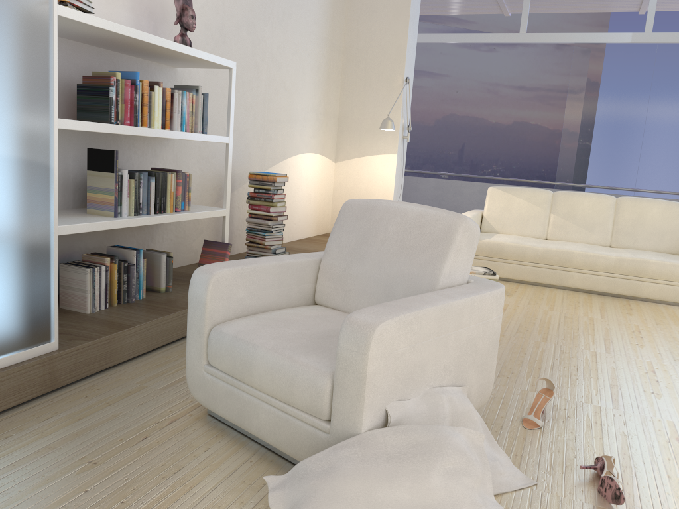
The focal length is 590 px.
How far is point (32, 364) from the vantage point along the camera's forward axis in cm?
226

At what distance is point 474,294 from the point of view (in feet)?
6.91

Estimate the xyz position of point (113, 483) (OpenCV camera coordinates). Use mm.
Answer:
(-685, 693, 1779)

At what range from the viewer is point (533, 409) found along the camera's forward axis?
2.50m

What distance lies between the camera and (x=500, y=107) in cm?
1362

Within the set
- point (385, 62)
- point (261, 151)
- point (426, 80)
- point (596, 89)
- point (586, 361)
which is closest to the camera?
point (586, 361)

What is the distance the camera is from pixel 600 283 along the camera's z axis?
5.13 metres

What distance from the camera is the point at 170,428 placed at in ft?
7.06

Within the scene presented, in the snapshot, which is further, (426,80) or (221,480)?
(426,80)

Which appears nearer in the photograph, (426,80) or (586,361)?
(586,361)

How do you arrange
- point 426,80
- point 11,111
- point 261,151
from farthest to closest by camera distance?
point 426,80
point 261,151
point 11,111

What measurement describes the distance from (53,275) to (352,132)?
14.8 feet

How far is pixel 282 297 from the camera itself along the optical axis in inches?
97.4

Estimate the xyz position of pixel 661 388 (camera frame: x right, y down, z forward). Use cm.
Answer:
(162, 68, 296)

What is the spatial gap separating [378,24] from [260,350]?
503cm

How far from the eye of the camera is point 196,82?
4.09 metres

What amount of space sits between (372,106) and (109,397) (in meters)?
4.67

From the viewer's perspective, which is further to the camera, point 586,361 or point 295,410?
point 586,361

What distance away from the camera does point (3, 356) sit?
7.11 ft

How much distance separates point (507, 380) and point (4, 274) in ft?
7.40

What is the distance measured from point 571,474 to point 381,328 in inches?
37.1

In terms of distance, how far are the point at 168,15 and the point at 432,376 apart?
117 inches

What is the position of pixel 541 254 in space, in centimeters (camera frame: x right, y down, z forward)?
(181, 0, 528)
